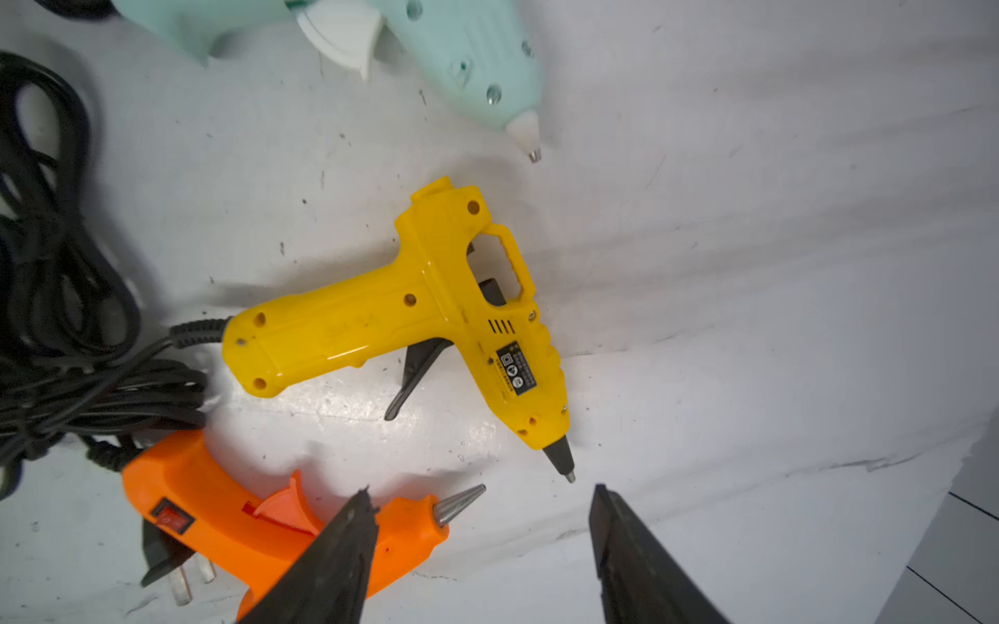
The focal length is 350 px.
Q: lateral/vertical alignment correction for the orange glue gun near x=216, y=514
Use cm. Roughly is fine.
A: left by 11 / down by 4
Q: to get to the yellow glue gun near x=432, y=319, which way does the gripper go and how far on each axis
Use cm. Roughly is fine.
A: left by 2 / up by 3 / forward by 5
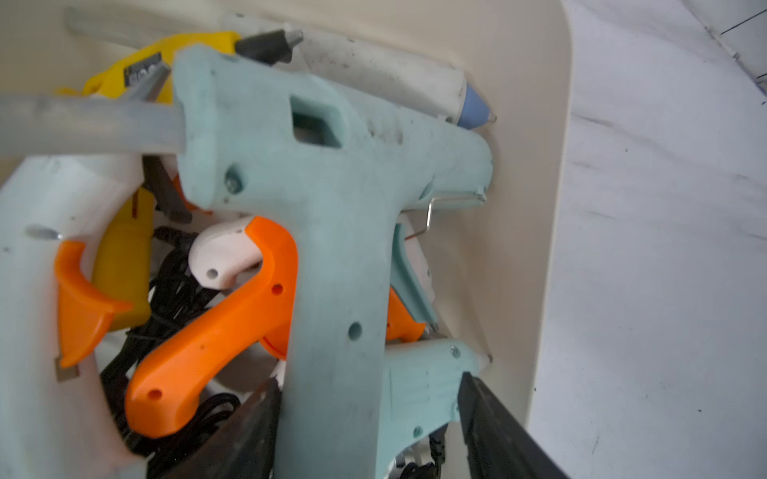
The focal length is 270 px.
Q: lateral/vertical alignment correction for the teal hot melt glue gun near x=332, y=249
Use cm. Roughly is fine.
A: left by 1 / up by 5
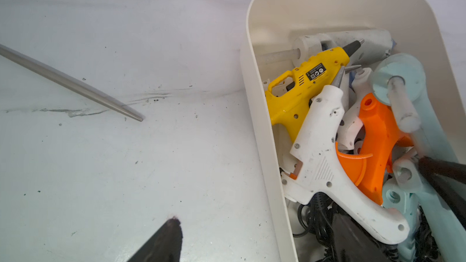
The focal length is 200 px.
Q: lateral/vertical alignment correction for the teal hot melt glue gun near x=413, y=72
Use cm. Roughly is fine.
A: right by 14 / up by 4
